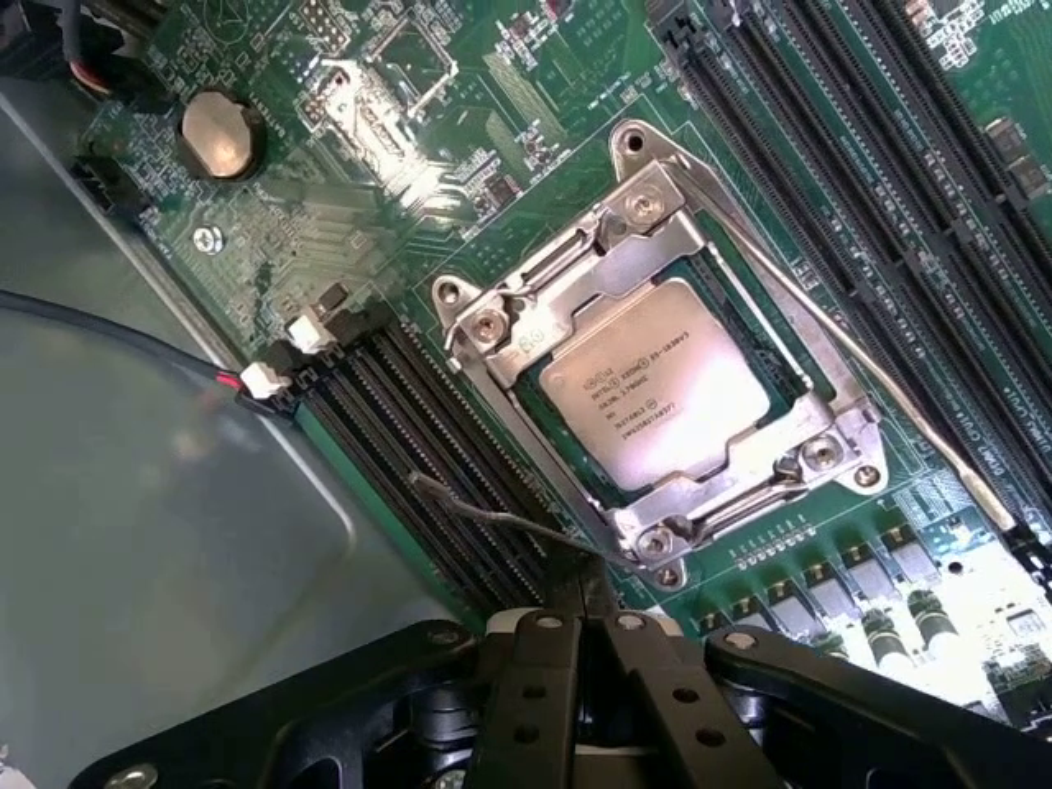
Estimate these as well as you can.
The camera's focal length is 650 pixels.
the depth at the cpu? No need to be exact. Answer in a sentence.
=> The distance between the camera and the cpu comes out to 0.15 m.
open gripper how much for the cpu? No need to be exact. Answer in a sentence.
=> The span of the cpu from edge to edge is 0.04 m.
